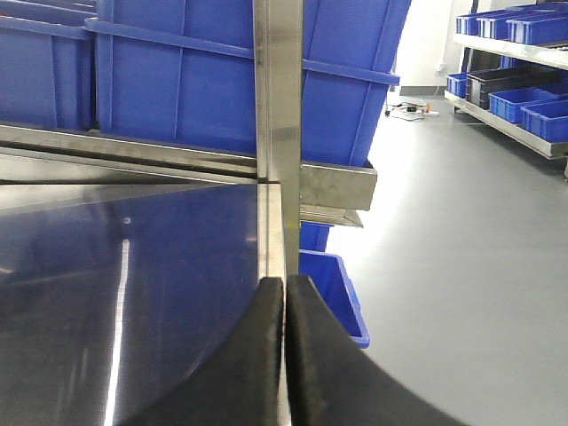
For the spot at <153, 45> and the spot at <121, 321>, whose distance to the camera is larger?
spot at <153, 45>
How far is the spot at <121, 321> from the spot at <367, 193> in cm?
46.8
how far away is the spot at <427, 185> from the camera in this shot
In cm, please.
270.5
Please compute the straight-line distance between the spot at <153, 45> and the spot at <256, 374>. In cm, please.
66.6
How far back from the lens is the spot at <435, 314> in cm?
158.9
